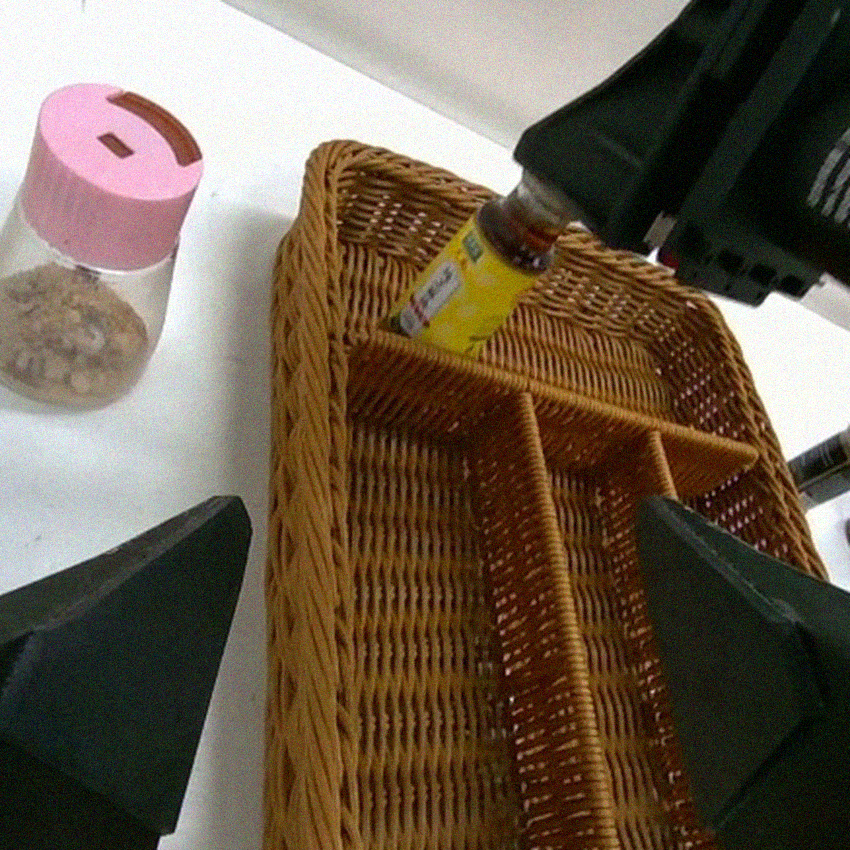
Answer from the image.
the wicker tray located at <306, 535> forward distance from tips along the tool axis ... 4.6 centimeters.
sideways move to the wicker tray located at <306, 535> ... 4.5 centimeters left.
